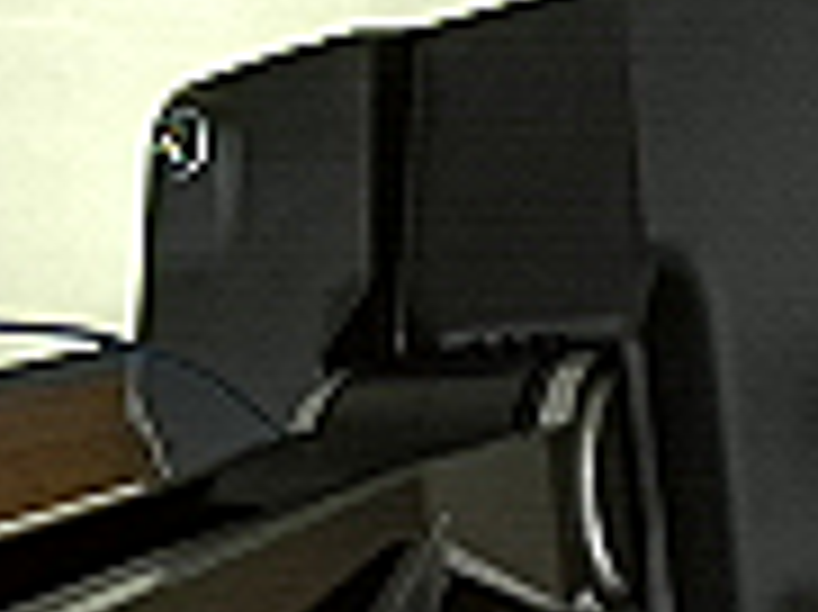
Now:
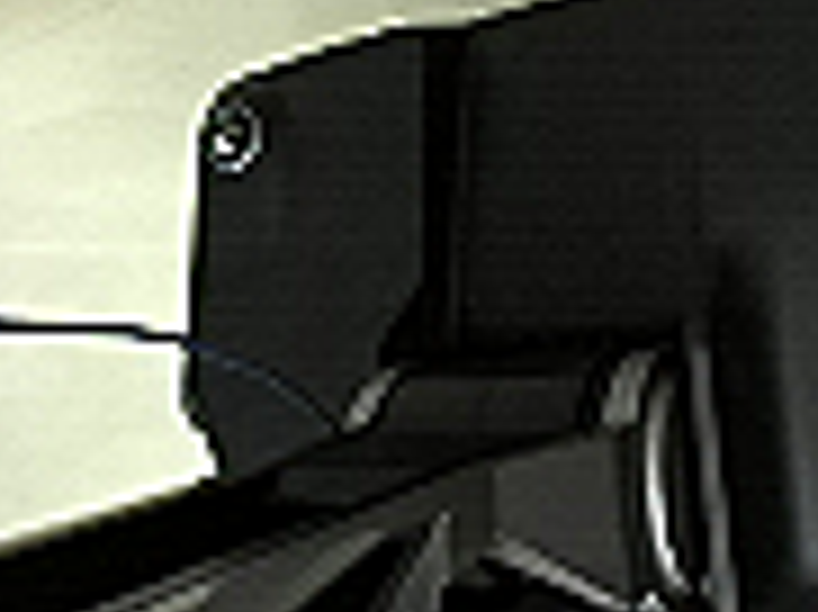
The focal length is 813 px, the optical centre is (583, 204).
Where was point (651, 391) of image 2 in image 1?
[588, 392]
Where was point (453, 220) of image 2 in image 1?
[400, 227]
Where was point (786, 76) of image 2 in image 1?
[721, 85]
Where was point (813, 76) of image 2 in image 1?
[746, 85]
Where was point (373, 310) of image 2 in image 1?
[319, 318]
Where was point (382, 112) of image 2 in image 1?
[328, 120]
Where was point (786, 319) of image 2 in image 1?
[721, 323]
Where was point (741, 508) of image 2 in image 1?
[678, 508]
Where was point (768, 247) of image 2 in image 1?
[704, 252]
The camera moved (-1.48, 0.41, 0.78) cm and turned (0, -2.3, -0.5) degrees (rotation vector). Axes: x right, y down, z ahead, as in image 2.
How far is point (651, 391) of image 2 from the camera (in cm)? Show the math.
Match in image 1: (588, 392)
Lens distortion: small
Without the rotation = (588, 392) rotated by (0, 2.3, 0.5) degrees = (619, 392)
Shift in x = 619 - 651 = -32 px
Pixels from centre = 619 - 583 = 36 px
Depth = (focal length * move right - pixels from centre * move ahead) / shift = (813 * (-1.48) - 36 * 0.78) / (-32) = (-1203.24 - 28.08) / (-32) = -1231.32 / (-32) = 38.5 cm
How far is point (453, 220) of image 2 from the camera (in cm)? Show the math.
Match in image 1: (400, 227)
Lens distortion: small
Without the rotation = (400, 227) rotated by (0, 2.3, 0.5) degrees = (434, 225)
Shift in x = 434 - 453 = -19 px
Pixels from centre = 434 - 583 = -149 px
Depth = (focal length * move right - pixels from centre * move ahead) / shift = (813 * (-1.48) - (-149) * 0.78) / (-19) = (-1203.24 - (-116.22)) / (-19) = -1087.02 / (-19) = 57.2 cm
